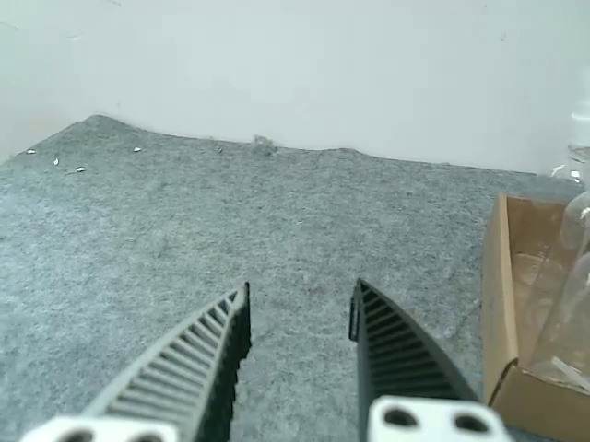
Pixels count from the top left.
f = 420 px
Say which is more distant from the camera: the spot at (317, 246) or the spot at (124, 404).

spot at (317, 246)

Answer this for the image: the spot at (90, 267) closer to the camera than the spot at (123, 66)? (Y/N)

Y.

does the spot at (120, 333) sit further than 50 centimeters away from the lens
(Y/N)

N.

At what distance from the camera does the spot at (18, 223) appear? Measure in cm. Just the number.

38.6

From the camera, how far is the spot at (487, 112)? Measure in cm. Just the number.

41.5

